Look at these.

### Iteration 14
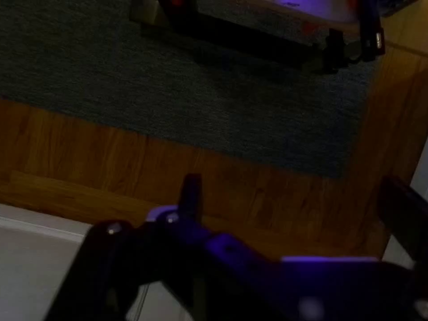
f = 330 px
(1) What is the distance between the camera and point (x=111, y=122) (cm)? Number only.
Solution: 120.2

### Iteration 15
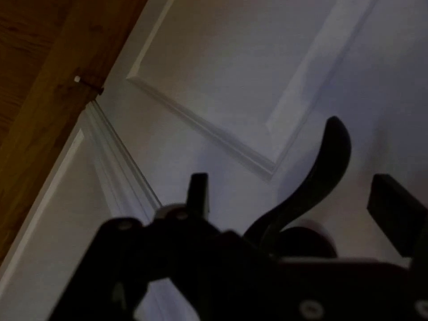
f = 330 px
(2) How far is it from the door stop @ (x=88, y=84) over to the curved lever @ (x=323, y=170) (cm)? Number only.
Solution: 92.9
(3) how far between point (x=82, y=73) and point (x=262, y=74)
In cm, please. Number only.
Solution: 76.3
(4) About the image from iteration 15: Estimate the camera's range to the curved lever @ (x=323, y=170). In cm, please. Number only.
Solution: 18.3
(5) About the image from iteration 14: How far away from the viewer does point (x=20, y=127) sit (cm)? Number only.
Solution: 120.3

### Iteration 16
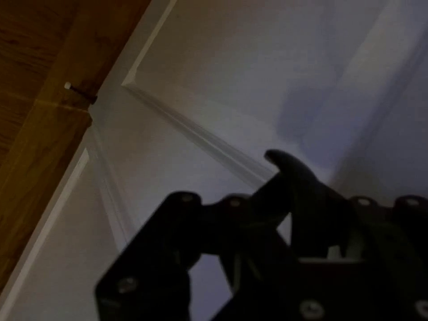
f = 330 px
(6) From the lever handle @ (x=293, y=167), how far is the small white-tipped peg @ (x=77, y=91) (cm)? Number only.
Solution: 85.5
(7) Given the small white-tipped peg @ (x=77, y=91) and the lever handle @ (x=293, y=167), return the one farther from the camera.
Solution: small white-tipped peg
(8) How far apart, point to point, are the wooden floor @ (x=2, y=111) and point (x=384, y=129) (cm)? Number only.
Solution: 89.8
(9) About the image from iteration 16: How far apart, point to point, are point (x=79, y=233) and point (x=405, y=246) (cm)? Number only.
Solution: 67.6
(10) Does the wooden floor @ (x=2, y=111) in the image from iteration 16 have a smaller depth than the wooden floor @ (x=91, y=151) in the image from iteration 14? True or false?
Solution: true
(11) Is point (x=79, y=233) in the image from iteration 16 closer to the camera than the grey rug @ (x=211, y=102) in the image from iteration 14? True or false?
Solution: true
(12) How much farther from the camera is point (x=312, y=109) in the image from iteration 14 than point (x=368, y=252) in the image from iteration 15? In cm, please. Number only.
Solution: 99.4
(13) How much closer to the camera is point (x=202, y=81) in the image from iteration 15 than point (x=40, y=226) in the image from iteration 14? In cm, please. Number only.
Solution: 69.4
